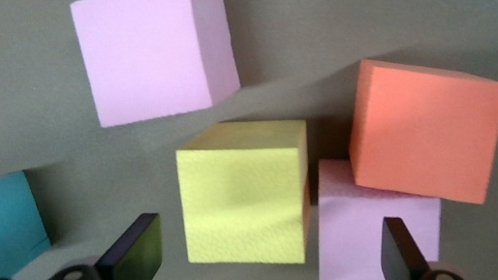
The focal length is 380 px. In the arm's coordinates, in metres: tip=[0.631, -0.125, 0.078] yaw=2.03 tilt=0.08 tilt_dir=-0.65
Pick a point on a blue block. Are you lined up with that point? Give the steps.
Blue block: at (15, 237)
Spot straight below the gripper: (277, 215)
Offset right in the picture ≈ -0.177 m
Offset up in the picture ≈ -0.037 m
Picture right, in the arm's axes = (cos(yaw), sin(yaw)) = (cos(2.03), sin(2.03)) = (-0.443, 0.896)
Picture up, in the arm's axes = (-sin(yaw), cos(yaw)) = (-0.896, -0.443)
Move = offset right · picture right + offset up · picture up = -0.177 · (-0.443, 0.896) + (-0.037) · (-0.896, -0.443) = (0.112, -0.142) m
Target = tip + move = (0.631, -0.125) + (0.112, -0.142) = (0.743, -0.267) m
Distance to move = √(0.112² + (-0.142)²) = 0.181 m
Lined up (within 0.02 m)? 0.181 ≥ 0.02, so no
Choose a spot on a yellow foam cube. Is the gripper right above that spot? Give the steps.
Yellow foam cube: at (241, 170)
Spot straight below the gripper: (277, 215)
Offset right in the picture ≈ -0.016 m
Offset up in the picture ≈ 0.024 m
Picture right, in the arm's axes = (cos(yaw), sin(yaw)) = (cos(2.03), sin(2.03)) = (-0.443, 0.896)
Picture up, in the arm's axes = (-sin(yaw), cos(yaw)) = (-0.896, -0.443)
Move = offset right · picture right + offset up · picture up = -0.016 · (-0.443, 0.896) + 0.024 · (-0.896, -0.443) = (-0.014, -0.025) m
Target = tip + move = (0.631, -0.125) + (-0.014, -0.025) = (0.617, -0.150) m
Distance to move = √((-0.014)² + (-0.025)²) = 0.029 m
Lined up (within 0.02 m)? 0.029 ≥ 0.02, so no
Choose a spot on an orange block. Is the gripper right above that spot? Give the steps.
Orange block: at (426, 123)
Spot straight below the gripper: (277, 215)
Offset right in the picture ≈ 0.072 m
Offset up in the picture ≈ 0.045 m
Picture right, in the arm's axes = (cos(yaw), sin(yaw)) = (cos(2.03), sin(2.03)) = (-0.443, 0.896)
Picture up, in the arm's axes = (-sin(yaw), cos(yaw)) = (-0.896, -0.443)
Move = offset right · picture right + offset up · picture up = 0.072 · (-0.443, 0.896) + 0.045 · (-0.896, -0.443) = (-0.072, 0.045) m
Target = tip + move = (0.631, -0.125) + (-0.072, 0.045) = (0.559, -0.080) m
Distance to move = √((-0.072)² + 0.045²) = 0.085 m
Lined up (within 0.02 m)? 0.085 ≥ 0.02, so no
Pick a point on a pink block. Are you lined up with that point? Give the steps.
Pink block: at (153, 39)
Spot straight below the gripper: (277, 215)
Offset right in the picture ≈ -0.057 m
Offset up in the picture ≈ 0.087 m
Picture right, in the arm's axes = (cos(yaw), sin(yaw)) = (cos(2.03), sin(2.03)) = (-0.443, 0.896)
Picture up, in the arm's axes = (-sin(yaw), cos(yaw)) = (-0.896, -0.443)
Move = offset right · picture right + offset up · picture up = -0.057 · (-0.443, 0.896) + 0.087 · (-0.896, -0.443) = (-0.053, -0.090) m
Target = tip + move = (0.631, -0.125) + (-0.053, -0.090) = (0.578, -0.215) m
Distance to move = √((-0.053)² + (-0.090)²) = 0.104 m
Lined up (within 0.02 m)? 0.104 ≥ 0.02, so no
